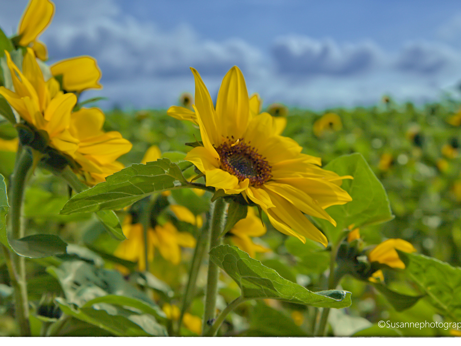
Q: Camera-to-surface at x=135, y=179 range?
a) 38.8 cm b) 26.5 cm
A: a) 38.8 cm
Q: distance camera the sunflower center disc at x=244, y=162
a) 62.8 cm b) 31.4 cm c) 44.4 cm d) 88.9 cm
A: c) 44.4 cm
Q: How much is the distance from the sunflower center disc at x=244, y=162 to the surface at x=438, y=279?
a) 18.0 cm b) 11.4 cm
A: a) 18.0 cm
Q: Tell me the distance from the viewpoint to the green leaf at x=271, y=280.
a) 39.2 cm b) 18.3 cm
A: a) 39.2 cm
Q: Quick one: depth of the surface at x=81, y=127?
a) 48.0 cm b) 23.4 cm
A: a) 48.0 cm
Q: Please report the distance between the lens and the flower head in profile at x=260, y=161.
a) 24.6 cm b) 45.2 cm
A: b) 45.2 cm
